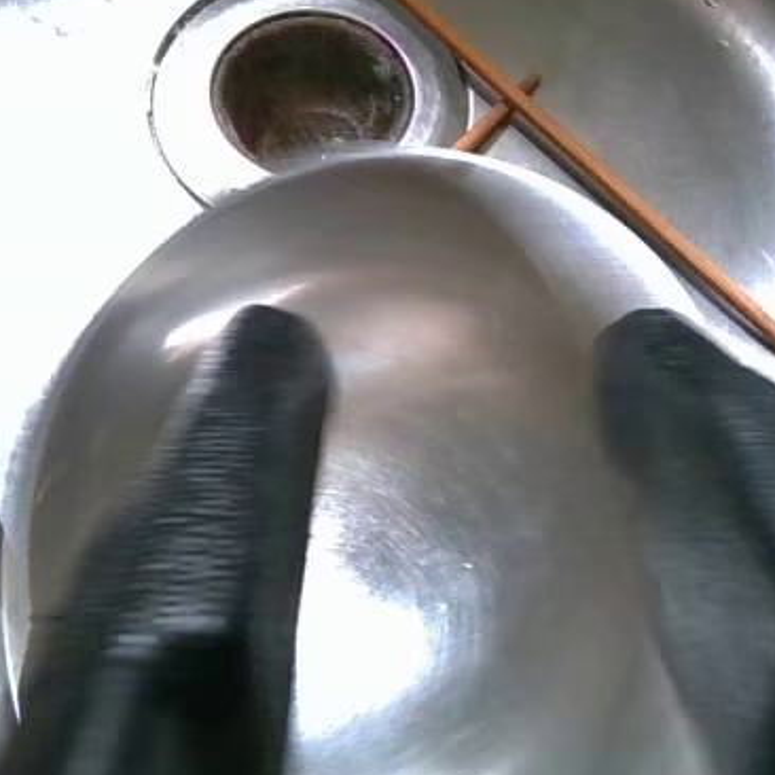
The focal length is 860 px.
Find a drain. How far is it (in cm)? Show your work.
Pixel: (308, 85)
Edge pixels: (214, 106), (404, 64)
Apparent span = √((404 − 214)² + (106 − 64)²) = 195 px
Physical span ≈ 6.4 cm
Distance from the camera = focal length × physical span ÷ apparent span = 860 × 6.4 ÷ 195 = 28.2 cm
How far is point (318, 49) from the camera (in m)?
0.288
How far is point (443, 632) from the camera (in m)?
0.141
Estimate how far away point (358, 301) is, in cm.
15.7
